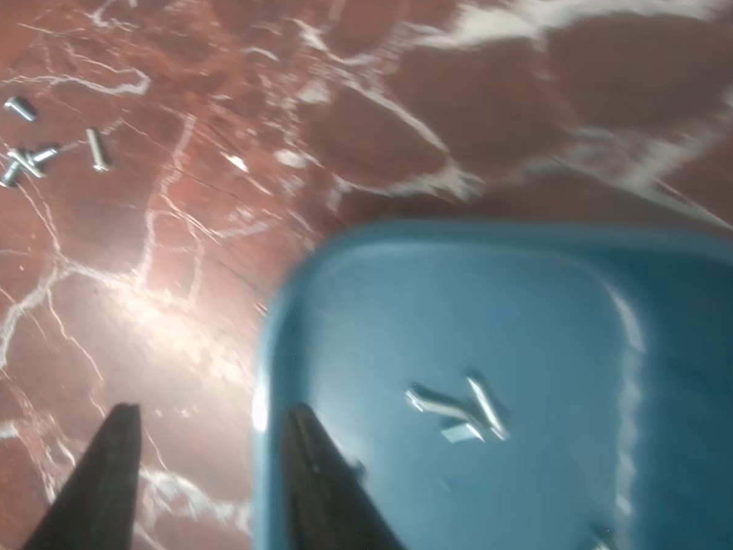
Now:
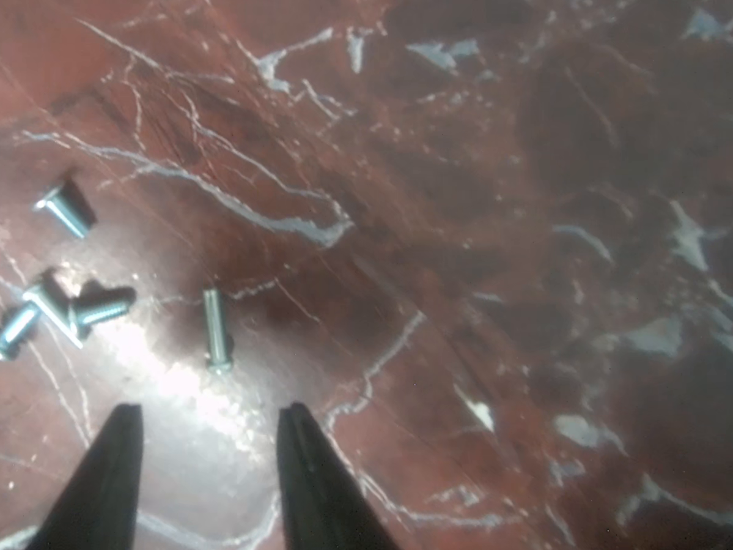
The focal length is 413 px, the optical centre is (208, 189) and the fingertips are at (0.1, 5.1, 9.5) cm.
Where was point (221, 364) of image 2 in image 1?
[103, 168]
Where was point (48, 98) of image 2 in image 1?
[9, 62]
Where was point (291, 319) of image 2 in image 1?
[133, 137]
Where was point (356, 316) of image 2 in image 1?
[162, 126]
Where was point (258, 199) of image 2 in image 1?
[104, 80]
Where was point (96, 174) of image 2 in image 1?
[34, 91]
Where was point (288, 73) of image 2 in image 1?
[105, 17]
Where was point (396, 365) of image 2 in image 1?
[188, 147]
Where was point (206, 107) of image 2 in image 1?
[75, 44]
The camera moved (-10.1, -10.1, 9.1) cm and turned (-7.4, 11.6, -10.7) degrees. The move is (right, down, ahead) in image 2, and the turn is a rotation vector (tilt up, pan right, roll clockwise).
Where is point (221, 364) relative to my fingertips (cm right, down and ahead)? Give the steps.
Match in image 1: (103, 168)
Lens distortion: small
Corrected for the turn = (103, 168) rotated by (7.4, -11.6, 10.7) degrees = (17, 81)
Disparity in y = 81 - 364 = -283 px
Pixels from centre = 81 - 189 = -108 px
Depth = (focal length * move down - pixels from centre * move ahead) / disparity = (413 * (-10.1) - (-108) * 9.1) / (-283) = (-4171.3 - (-982.8)) / (-283) = -3188.5 / (-283) = 11.3 cm
Right of the camera: about 0.3 cm
Down from the camera: about 4.5 cm
Offset = (right, down, depth) - fingertips = (0.3, 4.5, 11.3) - (0.1, 5.1, 9.5) = (0.2, -0.6, 1.8) cm
Between the fingers? no
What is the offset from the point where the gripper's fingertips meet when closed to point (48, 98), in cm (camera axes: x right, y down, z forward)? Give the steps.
Match in image 1: (9, 62)
Lens distortion: small
Corrected for the turn = (9, 62) rotated by (7.4, -11.6, 10.7) degrees = (-84, -72)
Disparity in y = -72 - 98 = -170 px
Pixels from centre = -72 - 189 = -261 px
Depth = (focal length * move down - pixels from centre * move ahead) / disparity = (413 * (-10.1) - (-261) * 9.1) / (-170) = (-4171.3 - (-2375.1)) / (-170) = -1796.2 / (-170) = 10.6 cm
Right of the camera = (x - centre x) * depth / focal length = (48 - 208) * 10.6 / 413 = -4.1 cm
Down from the camera = (y - centre y) * depth / focal length = (98 - 189) * 10.6 / 413 = -2.3 cm
Offset = (right, down, depth) - fingertips = (-4.1, -2.3, 10.6) - (0.1, 5.1, 9.5) = (-4.2, -7.4, 1.1) cm
Between the fingers? no
